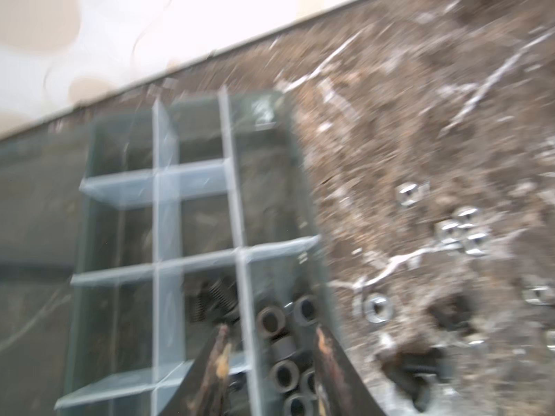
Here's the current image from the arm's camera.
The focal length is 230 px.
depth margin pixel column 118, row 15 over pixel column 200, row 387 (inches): 7.7
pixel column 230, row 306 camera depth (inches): 8.5
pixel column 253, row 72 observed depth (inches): 12.0
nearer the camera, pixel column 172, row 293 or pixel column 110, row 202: pixel column 172, row 293
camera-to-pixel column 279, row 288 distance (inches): 8.7
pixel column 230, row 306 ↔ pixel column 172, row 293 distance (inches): 2.1
